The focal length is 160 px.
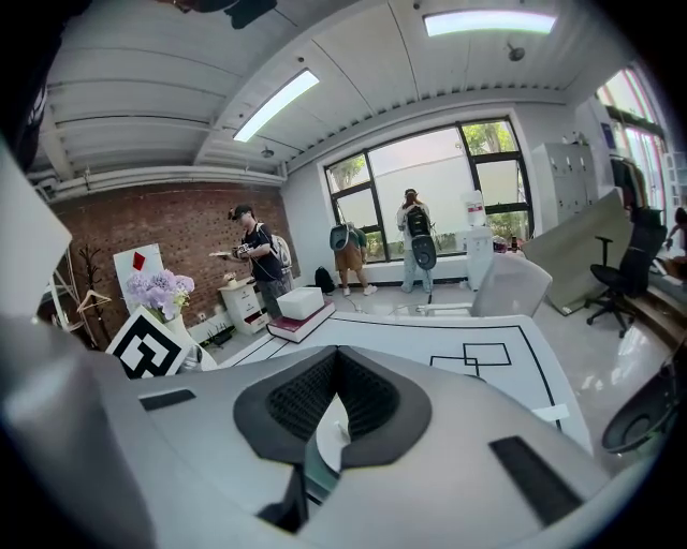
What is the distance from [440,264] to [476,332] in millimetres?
2385

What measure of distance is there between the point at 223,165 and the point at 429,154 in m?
3.686

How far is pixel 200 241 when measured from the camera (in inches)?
81.34

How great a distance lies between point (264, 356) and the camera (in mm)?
425

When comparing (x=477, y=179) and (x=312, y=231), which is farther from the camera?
(x=312, y=231)

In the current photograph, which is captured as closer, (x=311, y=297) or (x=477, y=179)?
(x=311, y=297)

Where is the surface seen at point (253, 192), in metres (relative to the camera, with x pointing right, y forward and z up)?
(-1.855, 2.977, 1.630)

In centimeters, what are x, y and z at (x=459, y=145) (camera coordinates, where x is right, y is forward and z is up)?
(192.2, 190.6, 203.9)

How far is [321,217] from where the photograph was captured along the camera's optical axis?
3.266m

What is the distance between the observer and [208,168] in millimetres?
1885

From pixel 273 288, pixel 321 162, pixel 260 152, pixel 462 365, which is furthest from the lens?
pixel 321 162

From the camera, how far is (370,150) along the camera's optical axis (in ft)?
8.613

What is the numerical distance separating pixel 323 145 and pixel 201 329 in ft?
12.534

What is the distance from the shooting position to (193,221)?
1.968m

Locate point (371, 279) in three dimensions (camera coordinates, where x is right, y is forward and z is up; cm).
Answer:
(55.0, 296.8, -17.5)

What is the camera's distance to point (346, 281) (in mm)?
2873

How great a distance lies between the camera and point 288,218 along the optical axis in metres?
3.705

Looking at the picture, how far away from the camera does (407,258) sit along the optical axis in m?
2.308

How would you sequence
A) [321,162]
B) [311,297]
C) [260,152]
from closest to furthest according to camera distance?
[311,297], [260,152], [321,162]

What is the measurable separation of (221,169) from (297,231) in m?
2.011

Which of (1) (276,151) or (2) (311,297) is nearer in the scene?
(2) (311,297)

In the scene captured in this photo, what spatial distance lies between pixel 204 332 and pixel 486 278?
330.5cm

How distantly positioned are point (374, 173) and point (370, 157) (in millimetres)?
333
